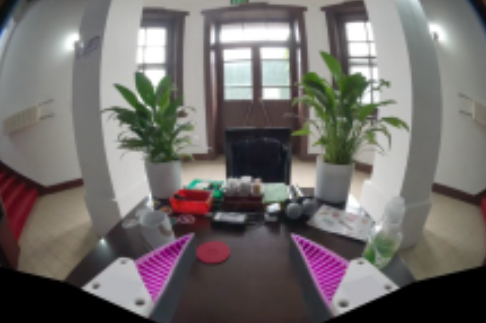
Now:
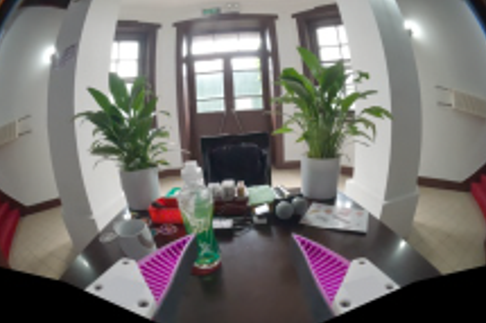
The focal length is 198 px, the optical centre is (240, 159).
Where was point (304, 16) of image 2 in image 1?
[333, 10]
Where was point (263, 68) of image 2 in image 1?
[291, 59]
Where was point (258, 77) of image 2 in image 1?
[287, 68]
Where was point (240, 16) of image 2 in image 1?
[269, 7]
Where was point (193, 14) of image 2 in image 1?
[221, 3]
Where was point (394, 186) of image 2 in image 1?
[408, 193]
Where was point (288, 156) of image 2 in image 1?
[311, 149]
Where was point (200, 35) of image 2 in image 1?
[228, 23]
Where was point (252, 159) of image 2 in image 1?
[272, 154]
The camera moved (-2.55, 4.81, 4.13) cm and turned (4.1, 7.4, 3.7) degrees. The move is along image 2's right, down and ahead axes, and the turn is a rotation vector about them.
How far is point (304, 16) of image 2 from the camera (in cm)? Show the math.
In image 1: (333, 10)
Lens distortion: too large to triangulate
Depth by eye: about 271.7 cm
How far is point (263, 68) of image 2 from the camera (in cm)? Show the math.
In image 1: (291, 59)
Lens distortion: too large to triangulate
Depth by eye: about 345.3 cm
